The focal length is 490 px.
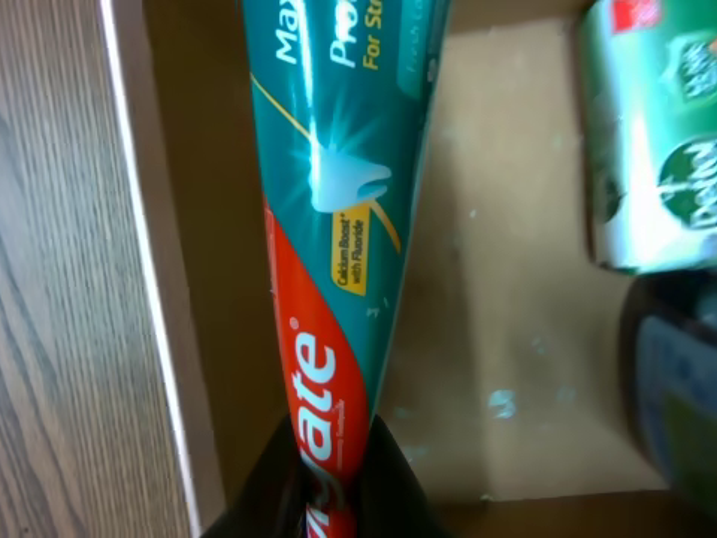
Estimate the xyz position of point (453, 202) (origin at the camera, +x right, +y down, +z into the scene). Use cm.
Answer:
(3.6, -2.5, 18.5)

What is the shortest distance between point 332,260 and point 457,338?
0.138 m

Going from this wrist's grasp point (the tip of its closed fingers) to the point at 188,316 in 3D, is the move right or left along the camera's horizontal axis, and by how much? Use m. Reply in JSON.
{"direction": "left", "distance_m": 0.031}

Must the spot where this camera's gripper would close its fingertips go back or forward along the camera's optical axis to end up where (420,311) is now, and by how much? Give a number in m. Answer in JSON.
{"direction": "forward", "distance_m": 0.096}

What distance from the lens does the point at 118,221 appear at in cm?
19.3

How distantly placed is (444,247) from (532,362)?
2.22 inches

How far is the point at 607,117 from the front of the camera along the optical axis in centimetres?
15.8

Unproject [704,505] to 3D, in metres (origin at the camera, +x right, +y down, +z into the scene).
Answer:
(0.101, 0.069, 0.148)

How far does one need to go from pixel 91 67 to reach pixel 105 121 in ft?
0.071

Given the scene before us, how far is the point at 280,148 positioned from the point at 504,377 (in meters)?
0.158

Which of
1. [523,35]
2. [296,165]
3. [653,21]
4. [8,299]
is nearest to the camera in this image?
[296,165]

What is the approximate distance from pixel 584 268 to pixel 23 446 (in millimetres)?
249

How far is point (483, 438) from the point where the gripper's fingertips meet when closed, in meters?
0.120

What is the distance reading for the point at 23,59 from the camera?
0.611ft

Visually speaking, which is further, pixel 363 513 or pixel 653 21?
pixel 653 21

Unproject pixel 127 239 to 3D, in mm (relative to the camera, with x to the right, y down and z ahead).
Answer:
(-95, -12, 194)

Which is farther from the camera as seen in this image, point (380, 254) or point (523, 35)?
point (523, 35)

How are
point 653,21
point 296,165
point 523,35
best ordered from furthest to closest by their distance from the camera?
point 523,35, point 653,21, point 296,165

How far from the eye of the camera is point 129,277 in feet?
0.642

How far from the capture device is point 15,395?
8.03 inches

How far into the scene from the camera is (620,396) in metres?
0.191

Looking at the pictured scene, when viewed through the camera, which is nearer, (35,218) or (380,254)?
(380,254)

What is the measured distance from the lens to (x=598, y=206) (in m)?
0.170

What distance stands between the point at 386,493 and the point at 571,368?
15.0cm

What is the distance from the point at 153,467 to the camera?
0.205 meters

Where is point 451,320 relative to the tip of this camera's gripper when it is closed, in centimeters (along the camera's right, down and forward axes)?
(4.2, -1.4, 9.6)

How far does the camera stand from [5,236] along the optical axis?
19.5cm
